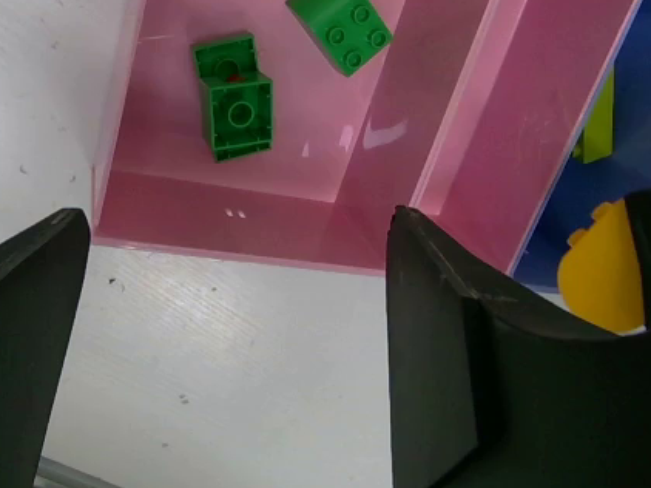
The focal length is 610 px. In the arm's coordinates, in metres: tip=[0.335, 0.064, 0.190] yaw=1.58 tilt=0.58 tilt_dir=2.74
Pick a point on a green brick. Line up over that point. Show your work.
Green brick: at (330, 5)
Where the gripper would land: (139, 74)
Offset right in the picture ~ 0.092 m
Offset up in the picture ~ 0.034 m
Picture right, in the arm's axes = (cos(yaw), sin(yaw)) = (cos(1.58), sin(1.58)) = (-0.009, 1.000)
Picture up, in the arm's axes = (-sin(yaw), cos(yaw)) = (-1.000, -0.009)
Move = offset right * picture right + offset up * picture up = 0.092 * (-0.009, 1.000) + 0.034 * (-1.000, -0.009) = (-0.035, 0.092) m
Target = tip + move = (0.335, 0.064) + (-0.035, 0.092) = (0.300, 0.156) m
Length of the move = sqrt((-0.035)**2 + 0.092**2) = 0.098 m
Lined up before the move (within 0.02 m)? 0.098 >= 0.02, so no
